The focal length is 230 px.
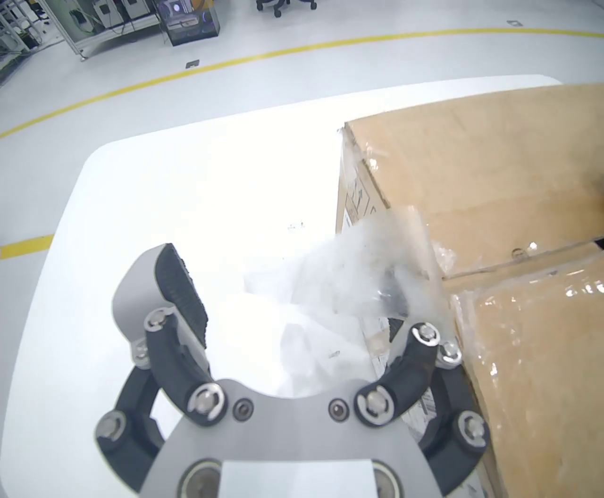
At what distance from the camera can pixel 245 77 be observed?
158.9cm

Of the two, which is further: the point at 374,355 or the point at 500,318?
the point at 374,355

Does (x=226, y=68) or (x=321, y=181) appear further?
(x=226, y=68)

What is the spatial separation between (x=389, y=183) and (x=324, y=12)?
2.78 meters

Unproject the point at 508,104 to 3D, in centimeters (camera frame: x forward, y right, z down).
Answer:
(14.4, 15.0, -10.3)

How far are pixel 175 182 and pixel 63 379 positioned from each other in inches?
12.37

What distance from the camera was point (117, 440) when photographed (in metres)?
0.06

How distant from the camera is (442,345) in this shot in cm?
8.4

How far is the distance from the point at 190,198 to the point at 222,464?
0.37 meters

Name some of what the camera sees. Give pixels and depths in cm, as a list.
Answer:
- box [473,165]: 12.8 cm

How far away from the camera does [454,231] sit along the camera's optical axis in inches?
4.43

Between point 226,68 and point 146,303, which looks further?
point 226,68

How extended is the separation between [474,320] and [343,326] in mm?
166

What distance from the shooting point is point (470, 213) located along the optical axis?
4.56 inches

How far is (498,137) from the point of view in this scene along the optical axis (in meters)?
0.13

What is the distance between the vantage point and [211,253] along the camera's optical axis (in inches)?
12.13

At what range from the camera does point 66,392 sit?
249 millimetres

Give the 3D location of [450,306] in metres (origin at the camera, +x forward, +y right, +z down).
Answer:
(0.097, 0.068, 0.024)
